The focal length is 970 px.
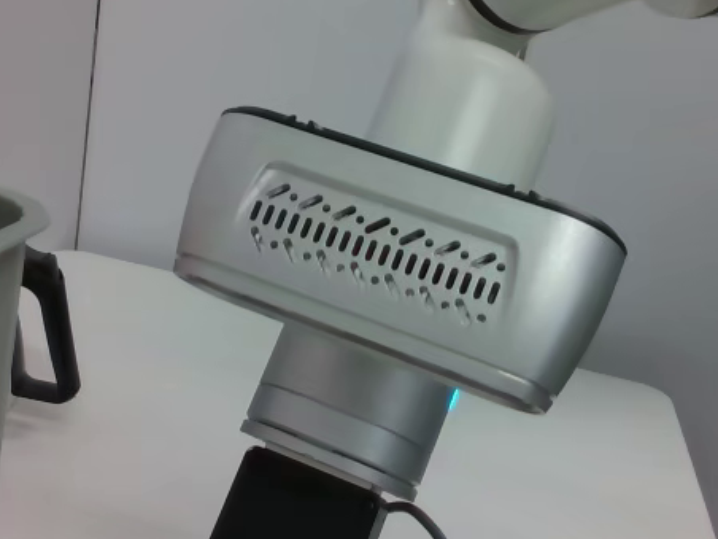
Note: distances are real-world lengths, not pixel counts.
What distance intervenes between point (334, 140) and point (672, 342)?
715 mm

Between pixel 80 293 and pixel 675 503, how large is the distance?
49.7 centimetres

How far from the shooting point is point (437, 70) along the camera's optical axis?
1.029 feet

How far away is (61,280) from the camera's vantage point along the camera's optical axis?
56.2 centimetres

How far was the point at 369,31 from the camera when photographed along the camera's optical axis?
0.879m

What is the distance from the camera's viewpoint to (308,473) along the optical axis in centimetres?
29.8

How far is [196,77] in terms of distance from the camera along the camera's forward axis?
906 mm

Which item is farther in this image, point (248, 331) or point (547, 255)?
point (248, 331)

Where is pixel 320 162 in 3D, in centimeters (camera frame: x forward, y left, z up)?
(27.7, 1.1, 3.0)

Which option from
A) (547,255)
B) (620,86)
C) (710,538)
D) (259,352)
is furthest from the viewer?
(620,86)

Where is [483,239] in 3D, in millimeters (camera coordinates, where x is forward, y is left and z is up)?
(266, -34, 8)

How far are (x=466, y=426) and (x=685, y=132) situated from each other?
35.5 cm

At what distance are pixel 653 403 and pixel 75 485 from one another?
0.498 m

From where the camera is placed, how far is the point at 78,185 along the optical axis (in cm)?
94.3

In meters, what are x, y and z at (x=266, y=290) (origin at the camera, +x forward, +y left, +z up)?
(0.277, 0.027, -0.006)

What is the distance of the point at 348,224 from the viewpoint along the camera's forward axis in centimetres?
27.4

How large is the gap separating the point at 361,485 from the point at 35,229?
5.56 inches

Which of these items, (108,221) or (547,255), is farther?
(108,221)

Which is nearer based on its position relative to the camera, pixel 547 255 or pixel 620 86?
pixel 547 255

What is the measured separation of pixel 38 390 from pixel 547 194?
503 mm

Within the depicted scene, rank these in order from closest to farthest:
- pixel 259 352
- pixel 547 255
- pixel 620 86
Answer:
pixel 547 255, pixel 259 352, pixel 620 86

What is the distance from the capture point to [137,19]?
898 mm

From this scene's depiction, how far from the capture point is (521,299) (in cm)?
26.2
